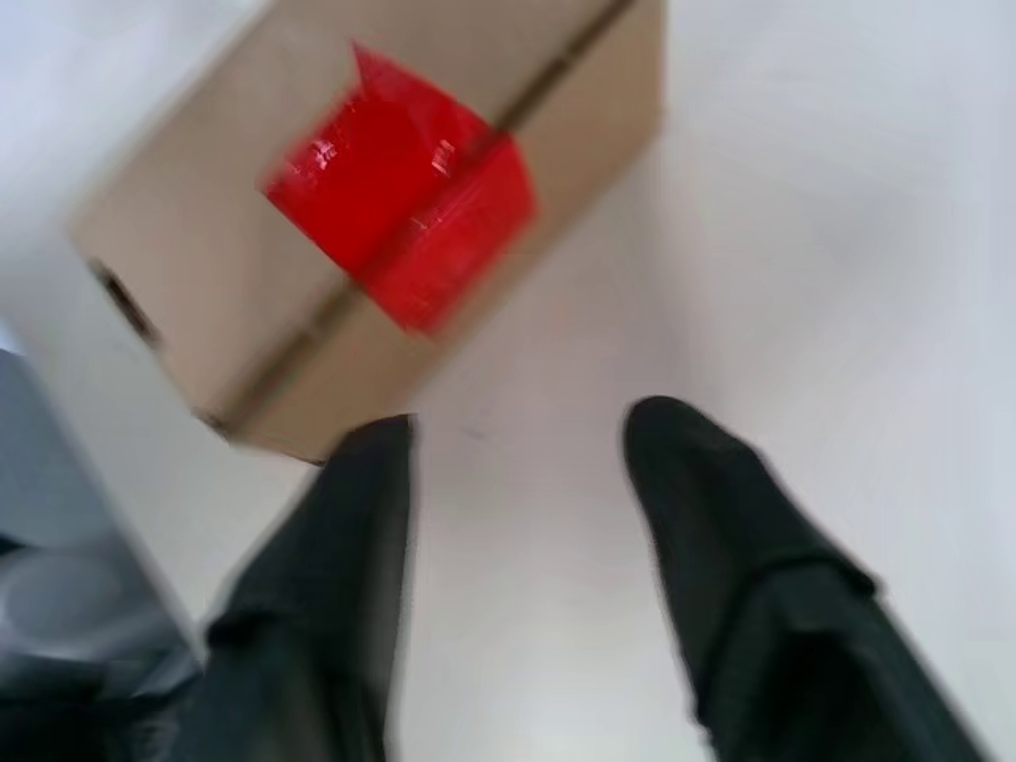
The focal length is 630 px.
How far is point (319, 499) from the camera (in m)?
0.070
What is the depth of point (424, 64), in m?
0.154
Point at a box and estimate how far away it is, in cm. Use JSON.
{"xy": [277, 350], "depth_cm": 14.0}
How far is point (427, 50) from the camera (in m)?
0.154
